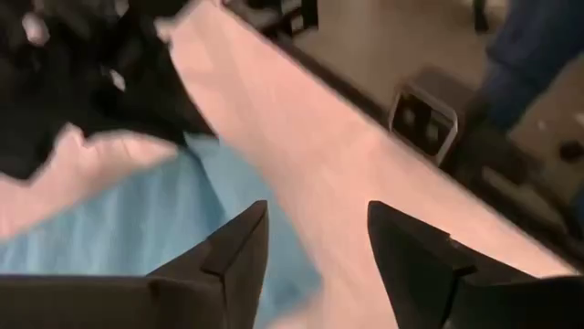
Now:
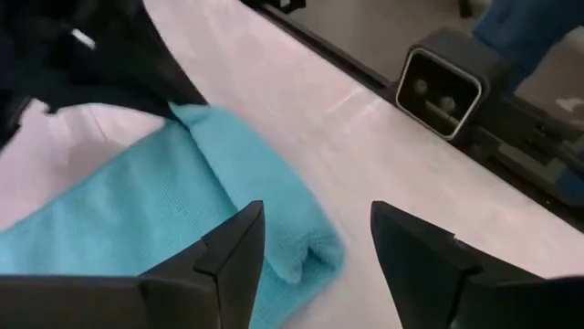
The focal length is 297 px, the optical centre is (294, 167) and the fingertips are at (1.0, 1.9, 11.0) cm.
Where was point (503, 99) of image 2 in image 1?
[481, 129]
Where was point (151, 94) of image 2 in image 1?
[170, 127]
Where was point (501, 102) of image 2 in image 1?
[480, 132]
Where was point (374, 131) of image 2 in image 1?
[370, 155]
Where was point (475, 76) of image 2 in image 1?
[453, 109]
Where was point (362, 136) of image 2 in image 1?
[360, 159]
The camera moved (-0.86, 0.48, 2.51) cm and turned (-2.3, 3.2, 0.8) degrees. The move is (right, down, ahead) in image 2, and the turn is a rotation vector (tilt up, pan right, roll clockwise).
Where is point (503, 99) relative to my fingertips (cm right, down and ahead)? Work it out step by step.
Match in image 1: (481, 129)
Lens distortion: small
Corrected for the turn = (481, 129) rotated by (2.3, -3.2, -0.8) degrees = (459, 116)
Parallax in x = 459 - 503 = -44 px
Pixels from centre = 459 - 294 = 165 px
Depth = (focal length × move right - pixels from centre × move ahead) / parallax = (297 × (-0.86) - 165 × 2.51) / (-44) = (-255.42 - 414.15) / (-44) = -669.57 / (-44) = 15.2 cm
Right of the camera = (x - centre x) × depth / focal length = (503 - 294) × 15.2 / 297 = 10.7 cm
Down from the camera = (y - centre y) × depth / focal length = (99 - 167) × 15.2 / 297 = -3.5 cm
Offset = (right, down, depth) - fingertips = (10.7, -3.5, 15.2) - (1.0, 1.9, 11.0) = (9.7, -5.4, 4.2) cm
Would the fingertips close on that exact spot? no
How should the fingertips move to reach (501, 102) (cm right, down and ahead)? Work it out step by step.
Match in image 1: (480, 132)
Lens distortion: small
Corrected for the turn = (480, 132) rotated by (2.3, -3.2, -0.8) degrees = (458, 119)
Parallax in x = 458 - 501 = -43 px
Pixels from centre = 458 - 294 = 164 px
Depth = (focal length × move right - pixels from centre × move ahead) / parallax = (297 × (-0.86) - 164 × 2.51) / (-43) = (-255.42 - 411.64) / (-43) = -667.06 / (-43) = 15.5 cm
Right of the camera ≈ 11.0 cm
Down from the camera ≈ -3.4 cm
Offset = (right, down, depth) - fingertips = (11.0, -3.4, 15.5) - (1.0, 1.9, 11.0) = (10.0, -5.3, 4.5) cm
Would the fingertips close on that exact spot? no
